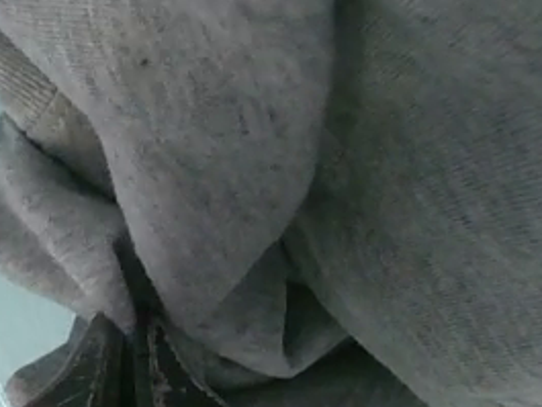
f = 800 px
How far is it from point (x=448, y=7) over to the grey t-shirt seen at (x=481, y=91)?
1 centimetre.
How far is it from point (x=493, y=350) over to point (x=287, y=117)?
5 centimetres.
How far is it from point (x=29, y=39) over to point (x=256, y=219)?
4 centimetres.
